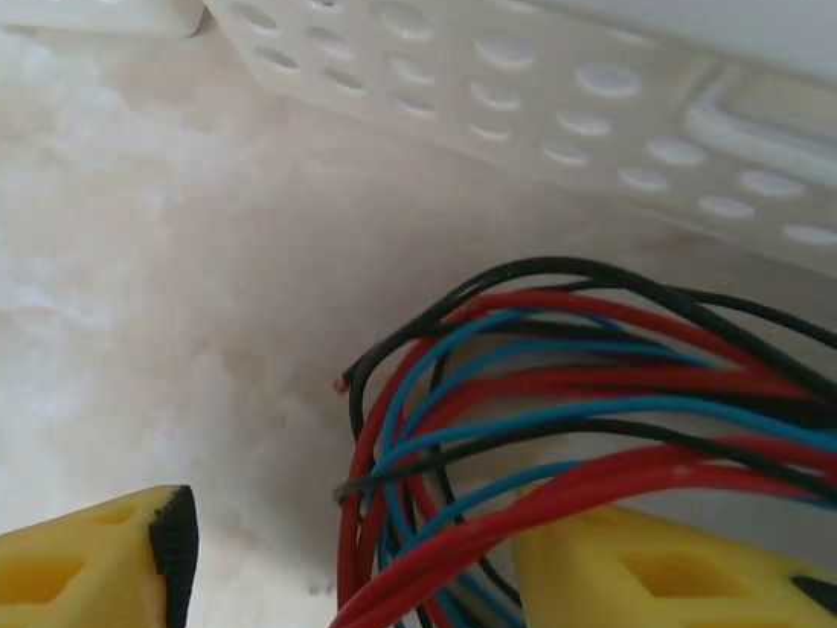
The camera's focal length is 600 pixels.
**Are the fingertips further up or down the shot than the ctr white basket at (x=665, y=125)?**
down

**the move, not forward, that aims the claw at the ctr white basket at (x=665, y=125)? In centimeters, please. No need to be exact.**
right: 4 centimetres; up: 6 centimetres

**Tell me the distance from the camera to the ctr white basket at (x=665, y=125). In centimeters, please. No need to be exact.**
about 8 centimetres

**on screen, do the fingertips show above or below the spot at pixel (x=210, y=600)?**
above

